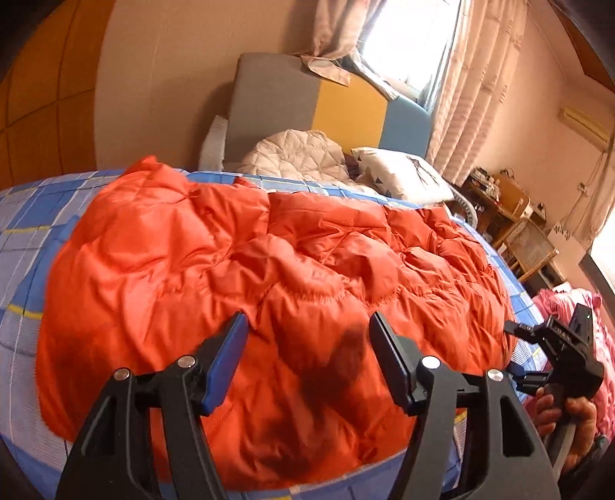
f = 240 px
Which of these is closer to the viewer: point <440, 96> or point <150, 310>? point <150, 310>
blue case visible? nope
Give a pixel on the beige quilted blanket, and its distance along the optical axis in inches. <296, 154>, 31.5 inches
Where in the image can you see the white pillow? <404, 177>
